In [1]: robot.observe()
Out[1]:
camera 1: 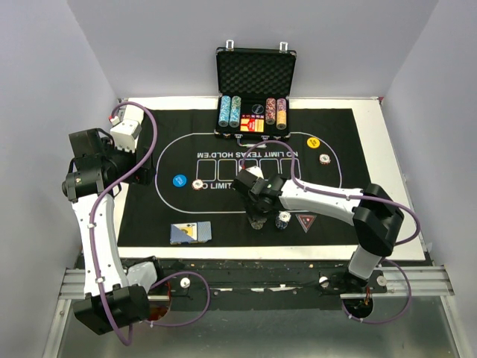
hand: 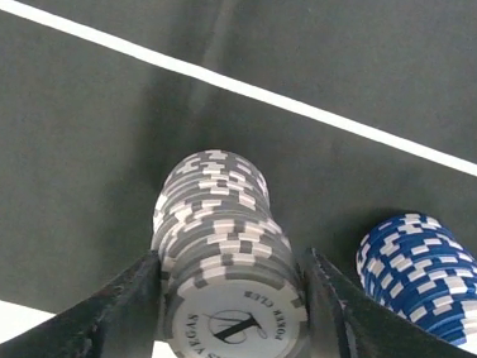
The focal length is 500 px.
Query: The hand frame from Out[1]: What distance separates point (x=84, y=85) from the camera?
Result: 17.3 centimetres
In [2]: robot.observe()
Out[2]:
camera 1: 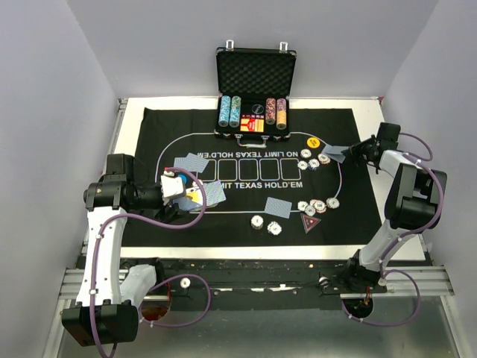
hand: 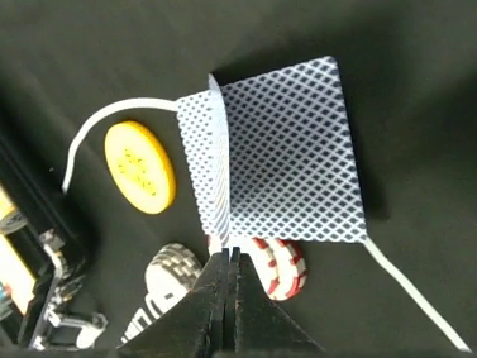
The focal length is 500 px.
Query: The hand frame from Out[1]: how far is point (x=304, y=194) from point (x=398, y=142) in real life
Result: 4.0 centimetres
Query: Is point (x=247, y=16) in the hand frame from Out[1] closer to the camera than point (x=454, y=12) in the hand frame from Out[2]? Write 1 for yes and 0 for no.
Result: 0
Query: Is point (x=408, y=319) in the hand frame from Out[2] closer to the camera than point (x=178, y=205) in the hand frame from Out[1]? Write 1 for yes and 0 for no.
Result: 0
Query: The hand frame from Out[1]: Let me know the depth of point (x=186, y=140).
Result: 18.3 centimetres
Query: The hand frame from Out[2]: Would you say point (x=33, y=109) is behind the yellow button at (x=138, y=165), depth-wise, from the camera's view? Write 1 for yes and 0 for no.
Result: 1
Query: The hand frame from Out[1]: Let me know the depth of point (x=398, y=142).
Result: 18.3 centimetres
